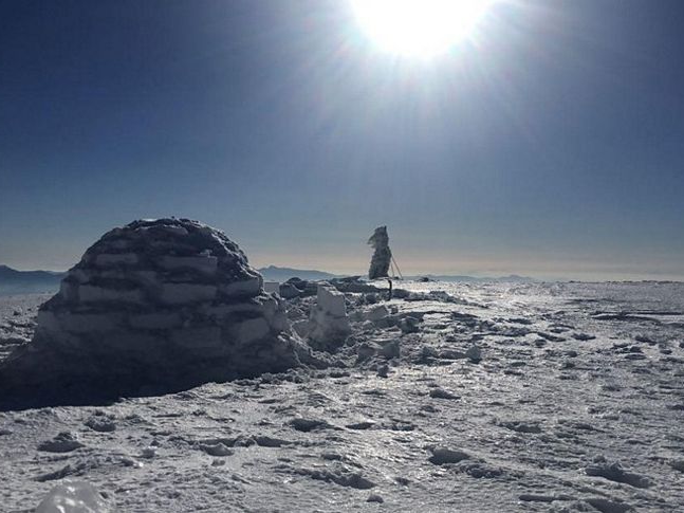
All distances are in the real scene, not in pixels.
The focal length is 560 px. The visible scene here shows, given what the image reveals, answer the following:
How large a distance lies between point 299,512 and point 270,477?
2.36 ft

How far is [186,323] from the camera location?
9.62 meters

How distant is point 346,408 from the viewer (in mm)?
7410

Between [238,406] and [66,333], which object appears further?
[66,333]

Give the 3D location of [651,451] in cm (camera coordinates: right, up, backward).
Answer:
(325, -204, -576)

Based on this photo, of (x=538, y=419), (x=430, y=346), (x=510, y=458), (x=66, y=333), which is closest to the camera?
(x=510, y=458)

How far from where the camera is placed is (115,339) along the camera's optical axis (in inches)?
364

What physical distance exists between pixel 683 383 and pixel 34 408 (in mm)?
9706

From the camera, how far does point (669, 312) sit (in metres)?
19.1

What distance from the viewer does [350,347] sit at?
41.0 feet

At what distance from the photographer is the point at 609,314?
735 inches

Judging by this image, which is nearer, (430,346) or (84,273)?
(84,273)

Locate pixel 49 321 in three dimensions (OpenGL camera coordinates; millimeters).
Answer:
(-4966, -1096, -9550)

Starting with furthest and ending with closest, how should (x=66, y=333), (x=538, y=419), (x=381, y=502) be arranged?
(x=66, y=333)
(x=538, y=419)
(x=381, y=502)

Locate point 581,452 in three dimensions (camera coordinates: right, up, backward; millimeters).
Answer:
(2509, -2045, -5758)

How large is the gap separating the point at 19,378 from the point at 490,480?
710 centimetres

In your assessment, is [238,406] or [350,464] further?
[238,406]

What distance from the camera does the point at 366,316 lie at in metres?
15.4

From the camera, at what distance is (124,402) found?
7.51 m

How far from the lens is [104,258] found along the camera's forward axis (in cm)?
1002

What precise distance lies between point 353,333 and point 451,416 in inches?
267

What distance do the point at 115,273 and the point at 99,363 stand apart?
1645 millimetres

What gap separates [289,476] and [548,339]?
10321 mm
